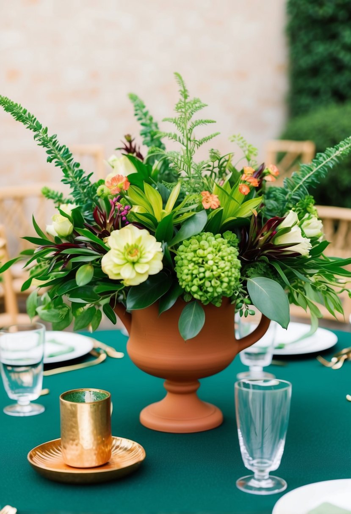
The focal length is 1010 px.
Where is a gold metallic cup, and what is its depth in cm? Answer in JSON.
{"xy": [85, 427], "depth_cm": 142.7}
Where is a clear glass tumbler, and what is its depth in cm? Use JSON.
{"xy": [262, 431], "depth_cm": 135.8}
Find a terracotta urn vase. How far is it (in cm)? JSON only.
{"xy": [183, 361], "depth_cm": 156.0}
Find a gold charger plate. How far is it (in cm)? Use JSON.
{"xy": [100, 474], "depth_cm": 140.8}
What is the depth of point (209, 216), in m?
1.529
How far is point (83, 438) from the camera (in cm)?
143.1
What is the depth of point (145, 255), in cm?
145.6
